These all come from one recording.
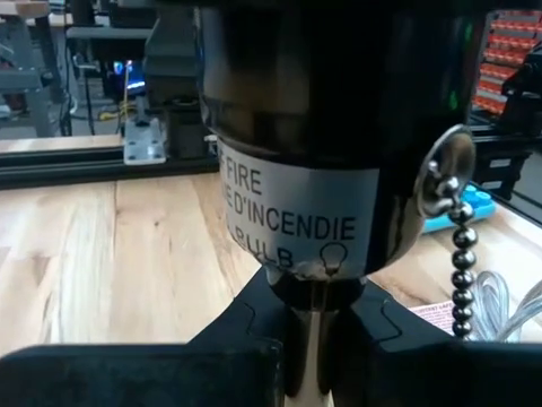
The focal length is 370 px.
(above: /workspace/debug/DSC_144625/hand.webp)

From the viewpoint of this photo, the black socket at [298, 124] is 5 centimeters away.
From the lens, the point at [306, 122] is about 5 centimeters away.
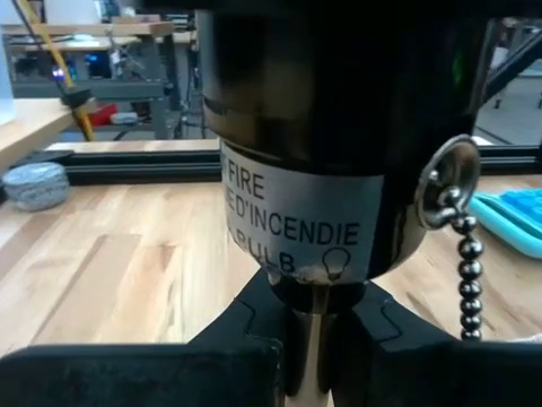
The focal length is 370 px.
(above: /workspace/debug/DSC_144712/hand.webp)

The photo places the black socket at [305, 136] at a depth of 6 centimeters.
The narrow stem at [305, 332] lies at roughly 7 centimeters from the camera.
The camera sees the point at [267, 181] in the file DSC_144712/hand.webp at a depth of 6 centimeters.
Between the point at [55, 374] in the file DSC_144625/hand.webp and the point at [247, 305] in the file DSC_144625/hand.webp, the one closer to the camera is the point at [55, 374] in the file DSC_144625/hand.webp.
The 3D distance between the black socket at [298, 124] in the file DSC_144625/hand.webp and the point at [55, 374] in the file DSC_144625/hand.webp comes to 4 centimeters.
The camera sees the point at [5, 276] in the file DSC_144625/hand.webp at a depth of 26 centimeters.
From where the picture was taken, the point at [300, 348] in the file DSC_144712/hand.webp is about 7 centimeters away.
